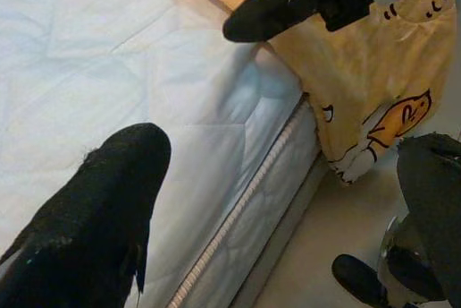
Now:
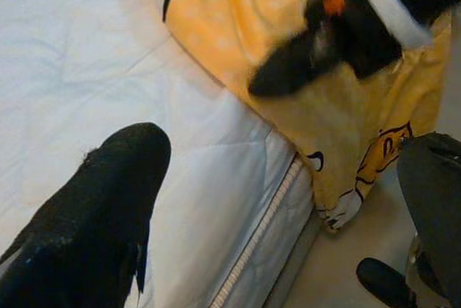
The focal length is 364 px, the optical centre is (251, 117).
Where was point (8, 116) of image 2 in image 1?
out of view
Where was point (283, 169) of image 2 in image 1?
[261, 154]
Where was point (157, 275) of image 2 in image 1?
hidden
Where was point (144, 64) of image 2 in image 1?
[129, 43]
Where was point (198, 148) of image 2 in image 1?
[178, 126]
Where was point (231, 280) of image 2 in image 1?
[205, 259]
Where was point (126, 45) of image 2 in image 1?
[112, 25]
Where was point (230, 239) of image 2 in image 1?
[205, 217]
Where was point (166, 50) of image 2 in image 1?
[152, 32]
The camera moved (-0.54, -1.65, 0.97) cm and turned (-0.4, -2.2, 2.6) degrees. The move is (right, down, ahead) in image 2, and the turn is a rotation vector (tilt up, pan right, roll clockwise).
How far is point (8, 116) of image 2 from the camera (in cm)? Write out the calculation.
Match in image 1: out of view, so can't triangulate
Estimated depth ≈ 30.1 cm
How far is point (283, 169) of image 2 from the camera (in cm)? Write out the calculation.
Match in image 1: (261, 154)
Lens distortion: small
Corrected for the turn = (261, 154) rotated by (0.4, 2.2, -2.6) degrees = (277, 151)
Parallax in y = 151 − 169 = -18 px
Pixels from centre = 151 − 117 = 34 px
Depth = (focal length × move down − pixels from centre × move ahead) / parallax = (364 × (-1.65) − 34 × 0.97) / (-18) = (-600.6 − 32.98) / (-18) = -633.58 / (-18) = 35.2 cm
